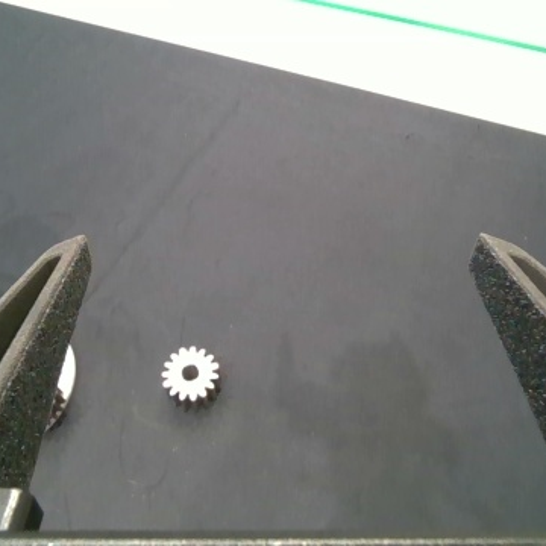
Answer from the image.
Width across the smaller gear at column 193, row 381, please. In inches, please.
1.9 in wide.
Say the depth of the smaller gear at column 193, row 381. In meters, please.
The smaller gear at column 193, row 381 sits about 0.439 m away.
